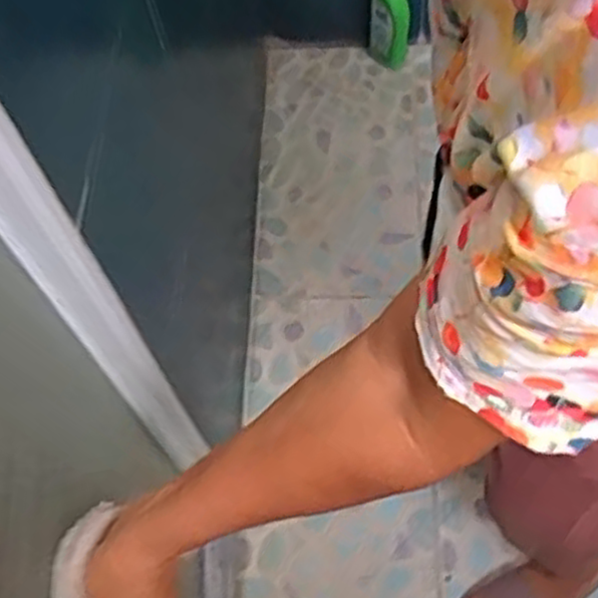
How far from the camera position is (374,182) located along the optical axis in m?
1.421

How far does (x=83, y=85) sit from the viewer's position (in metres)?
1.456

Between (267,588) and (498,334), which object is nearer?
(498,334)

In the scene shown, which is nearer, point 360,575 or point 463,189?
point 463,189

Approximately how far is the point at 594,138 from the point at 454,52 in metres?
0.246

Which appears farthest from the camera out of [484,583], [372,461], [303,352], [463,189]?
[303,352]

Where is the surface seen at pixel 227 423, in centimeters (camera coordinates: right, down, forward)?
(-11.3, 19.7, 118.7)

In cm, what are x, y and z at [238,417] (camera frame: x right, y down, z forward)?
(-9.7, 18.9, 119.9)

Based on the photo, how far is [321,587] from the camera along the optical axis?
108.1cm

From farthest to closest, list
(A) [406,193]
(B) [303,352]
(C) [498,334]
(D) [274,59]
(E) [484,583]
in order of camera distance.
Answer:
1. (D) [274,59]
2. (A) [406,193]
3. (B) [303,352]
4. (E) [484,583]
5. (C) [498,334]

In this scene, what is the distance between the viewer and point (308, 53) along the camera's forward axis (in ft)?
5.164

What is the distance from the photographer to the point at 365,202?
4.592 ft

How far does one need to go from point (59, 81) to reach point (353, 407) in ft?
4.034

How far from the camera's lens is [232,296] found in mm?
1307

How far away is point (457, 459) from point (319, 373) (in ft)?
0.293

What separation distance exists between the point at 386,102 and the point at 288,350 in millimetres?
570

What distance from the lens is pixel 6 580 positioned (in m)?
0.410

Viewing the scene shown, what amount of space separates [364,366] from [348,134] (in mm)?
1172

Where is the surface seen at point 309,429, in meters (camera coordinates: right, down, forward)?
(0.005, 0.067, 0.383)

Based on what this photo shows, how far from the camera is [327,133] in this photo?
1.481 m

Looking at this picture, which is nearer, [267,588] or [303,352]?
[267,588]

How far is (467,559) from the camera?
108.2cm

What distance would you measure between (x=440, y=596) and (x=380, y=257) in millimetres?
571
